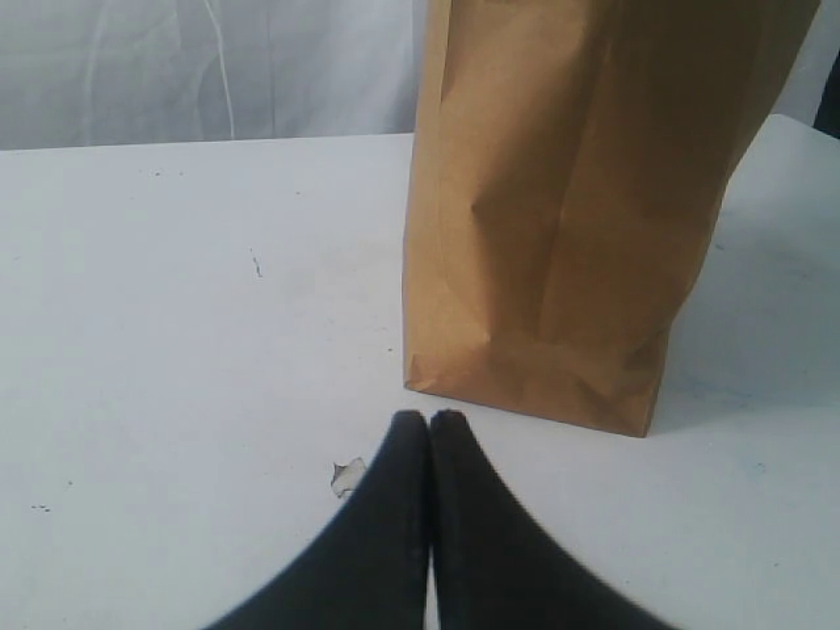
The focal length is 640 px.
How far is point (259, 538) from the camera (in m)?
0.285
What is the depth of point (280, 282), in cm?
47.3
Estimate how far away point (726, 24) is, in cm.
24.2
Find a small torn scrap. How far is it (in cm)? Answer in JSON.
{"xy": [348, 475], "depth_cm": 32.0}
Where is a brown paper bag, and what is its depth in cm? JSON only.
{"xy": [587, 127], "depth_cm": 26.5}
